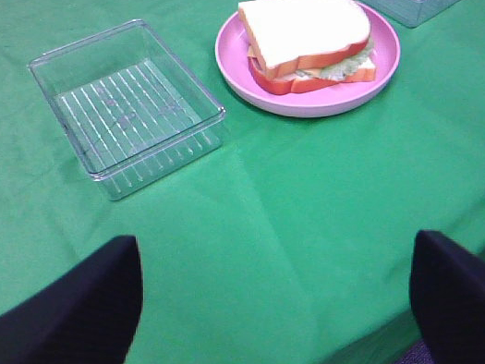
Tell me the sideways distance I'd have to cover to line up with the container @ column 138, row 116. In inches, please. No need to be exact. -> 6 inches left.
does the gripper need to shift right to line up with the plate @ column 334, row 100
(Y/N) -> Y.
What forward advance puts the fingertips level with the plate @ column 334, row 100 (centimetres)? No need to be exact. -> Around 38 centimetres.
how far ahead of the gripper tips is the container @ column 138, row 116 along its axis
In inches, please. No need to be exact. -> Around 15 inches.
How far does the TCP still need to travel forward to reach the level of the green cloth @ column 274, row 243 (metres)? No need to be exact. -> Around 0.24 metres.
